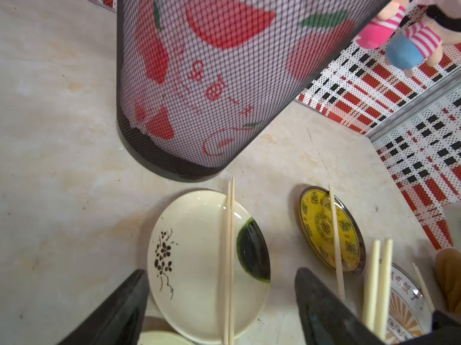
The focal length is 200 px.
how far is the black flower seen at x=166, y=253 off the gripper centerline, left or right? For the black flower seen at x=166, y=253: 5.8 centimetres to the left.
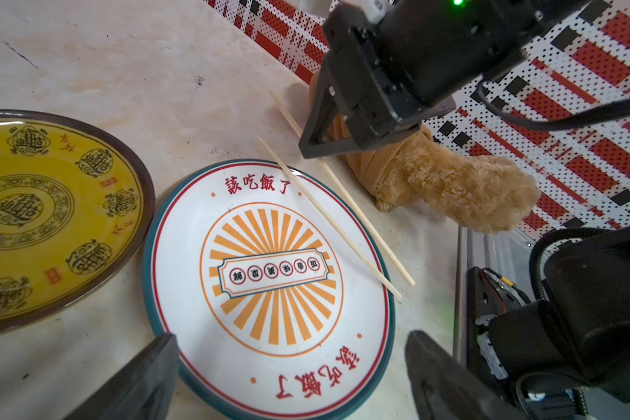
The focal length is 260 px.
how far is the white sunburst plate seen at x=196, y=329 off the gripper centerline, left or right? For the white sunburst plate seen at x=196, y=329: 5.8 centimetres to the left.
